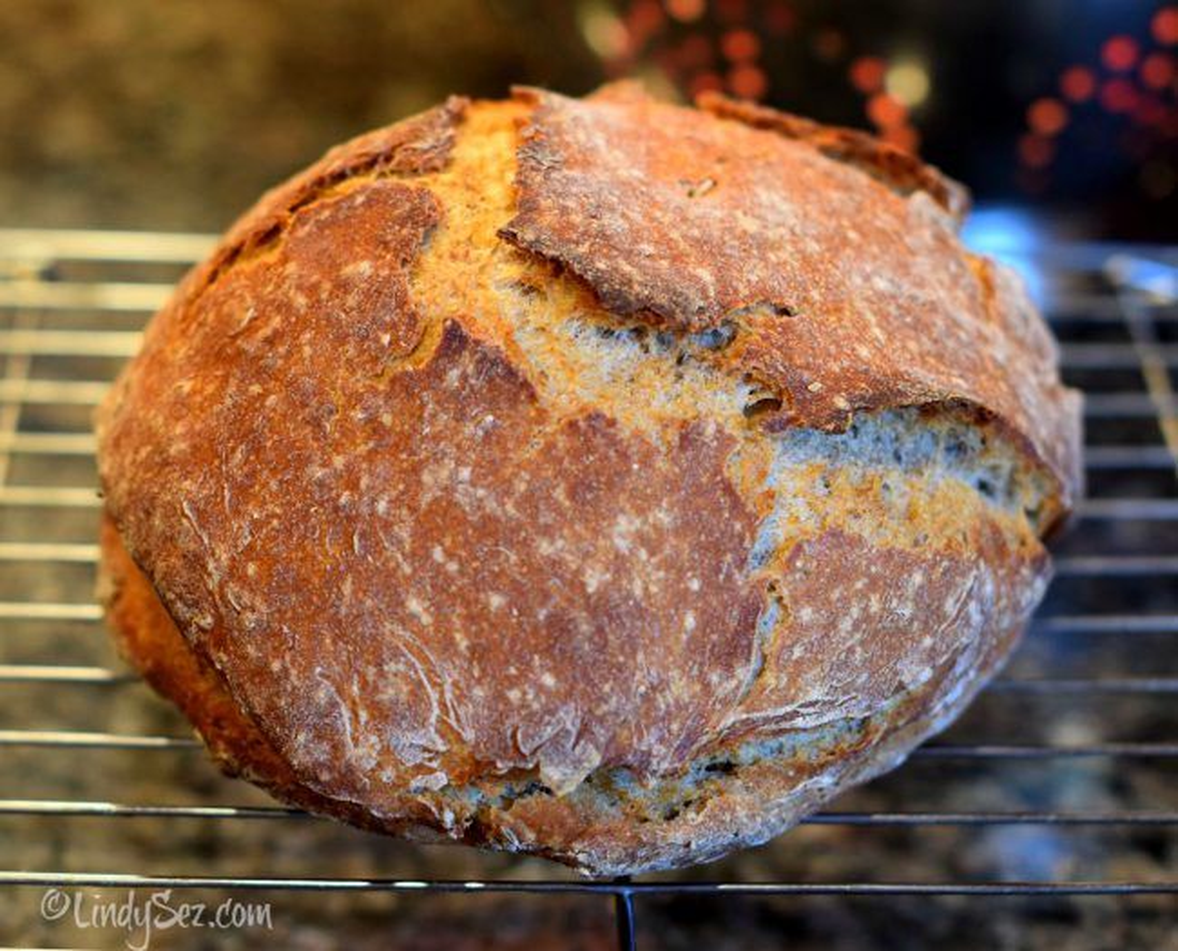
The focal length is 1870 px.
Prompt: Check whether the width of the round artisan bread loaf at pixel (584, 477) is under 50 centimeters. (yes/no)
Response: Yes.

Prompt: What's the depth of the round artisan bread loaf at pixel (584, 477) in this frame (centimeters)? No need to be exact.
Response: About 41 centimeters.

